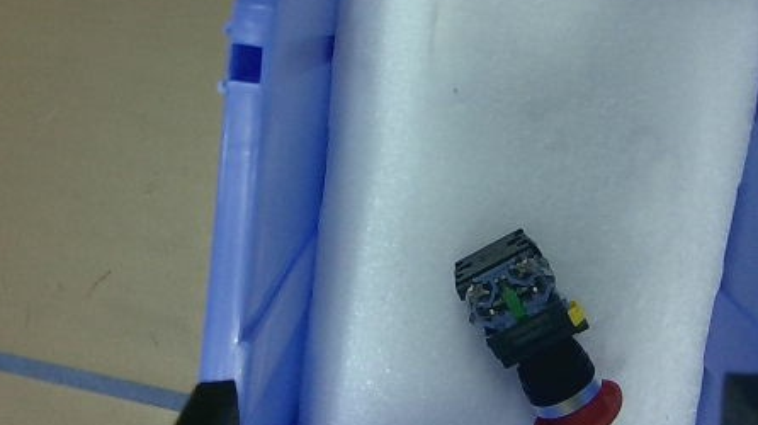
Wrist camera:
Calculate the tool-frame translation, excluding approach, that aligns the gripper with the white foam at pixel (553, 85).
0.043 meters to the right, 0.050 meters up

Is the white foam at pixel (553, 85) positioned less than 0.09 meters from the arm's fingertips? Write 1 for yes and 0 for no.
0

